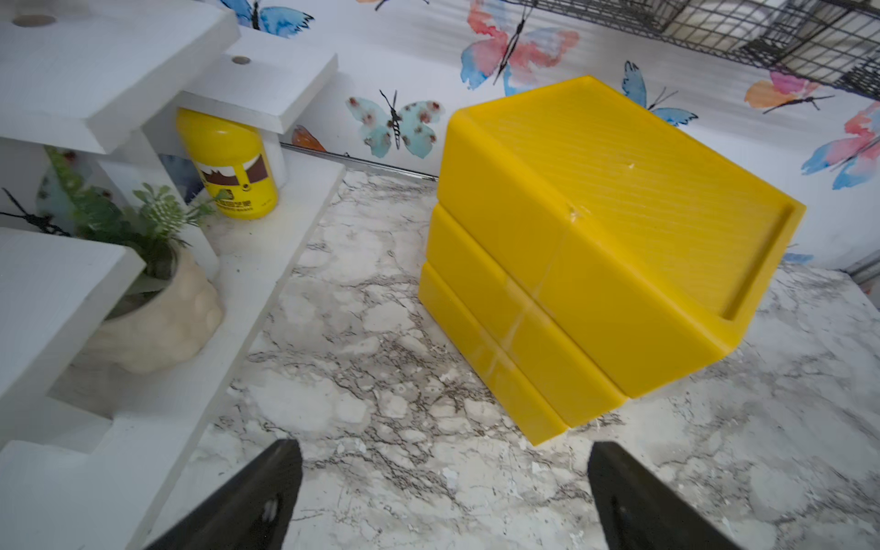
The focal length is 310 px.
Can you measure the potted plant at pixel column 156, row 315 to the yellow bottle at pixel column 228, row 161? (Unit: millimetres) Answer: The segment joining the potted plant at pixel column 156, row 315 and the yellow bottle at pixel column 228, row 161 has a length of 172 mm.
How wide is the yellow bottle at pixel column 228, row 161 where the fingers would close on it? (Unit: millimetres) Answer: In reality, the yellow bottle at pixel column 228, row 161 is 74 mm wide.
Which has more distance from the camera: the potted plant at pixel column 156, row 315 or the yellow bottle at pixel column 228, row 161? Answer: Of the yellow bottle at pixel column 228, row 161 and the potted plant at pixel column 156, row 315, the one sitting further away is the yellow bottle.
